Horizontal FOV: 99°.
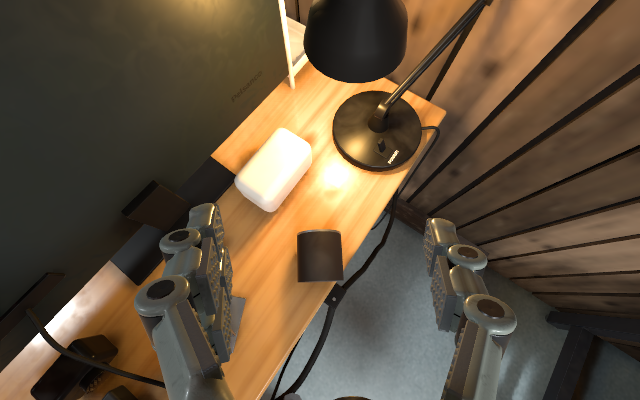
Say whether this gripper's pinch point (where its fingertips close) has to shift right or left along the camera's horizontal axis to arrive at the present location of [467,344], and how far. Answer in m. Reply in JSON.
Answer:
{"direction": "right", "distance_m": 0.039}

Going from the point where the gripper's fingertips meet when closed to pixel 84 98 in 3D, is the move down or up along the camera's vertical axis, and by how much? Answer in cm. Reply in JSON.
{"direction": "up", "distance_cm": 11.6}

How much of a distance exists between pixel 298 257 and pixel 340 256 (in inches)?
2.47

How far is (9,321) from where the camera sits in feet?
1.07

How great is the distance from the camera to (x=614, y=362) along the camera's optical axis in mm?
1069

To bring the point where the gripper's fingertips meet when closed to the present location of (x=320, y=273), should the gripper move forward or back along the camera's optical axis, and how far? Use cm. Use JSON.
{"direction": "forward", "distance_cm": 23.8}

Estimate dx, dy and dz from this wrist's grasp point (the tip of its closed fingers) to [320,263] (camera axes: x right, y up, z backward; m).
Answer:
(-0.002, -0.069, -0.243)

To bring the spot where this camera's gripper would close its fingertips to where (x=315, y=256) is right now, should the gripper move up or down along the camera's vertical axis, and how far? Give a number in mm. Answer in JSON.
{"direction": "down", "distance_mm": 60}

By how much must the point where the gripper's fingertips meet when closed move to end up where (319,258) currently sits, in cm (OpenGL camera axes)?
(-0.4, -6.3, -24.5)

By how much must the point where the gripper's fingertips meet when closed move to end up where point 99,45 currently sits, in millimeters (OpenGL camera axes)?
(-198, 157, -98)

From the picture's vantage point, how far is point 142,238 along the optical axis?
0.46 m

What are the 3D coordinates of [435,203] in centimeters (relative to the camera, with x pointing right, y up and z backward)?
(42.7, -1.3, -101.4)

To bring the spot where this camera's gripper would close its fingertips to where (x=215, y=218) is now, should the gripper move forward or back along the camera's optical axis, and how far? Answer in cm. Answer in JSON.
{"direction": "back", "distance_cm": 2.1}

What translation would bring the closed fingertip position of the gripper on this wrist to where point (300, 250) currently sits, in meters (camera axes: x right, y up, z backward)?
(-0.032, -0.055, -0.263)

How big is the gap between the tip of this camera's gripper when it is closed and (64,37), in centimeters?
26.7

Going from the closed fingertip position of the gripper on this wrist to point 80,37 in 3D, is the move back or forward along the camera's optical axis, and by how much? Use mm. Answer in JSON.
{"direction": "forward", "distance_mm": 83}

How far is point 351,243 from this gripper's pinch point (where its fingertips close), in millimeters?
331

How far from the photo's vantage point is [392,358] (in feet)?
3.53

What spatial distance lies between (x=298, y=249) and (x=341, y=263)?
2.66 inches

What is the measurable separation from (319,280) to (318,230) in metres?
0.07
